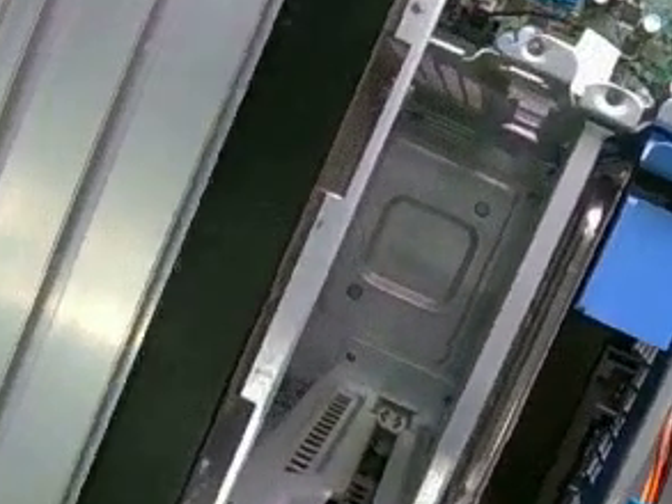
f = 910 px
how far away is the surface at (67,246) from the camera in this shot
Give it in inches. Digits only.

14.5

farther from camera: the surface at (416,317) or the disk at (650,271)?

surface at (416,317)

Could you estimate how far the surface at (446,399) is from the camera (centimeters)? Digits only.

34.2

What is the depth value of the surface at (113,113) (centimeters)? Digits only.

36.1

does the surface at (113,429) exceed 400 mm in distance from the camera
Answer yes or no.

No

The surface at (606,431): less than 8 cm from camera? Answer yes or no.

No

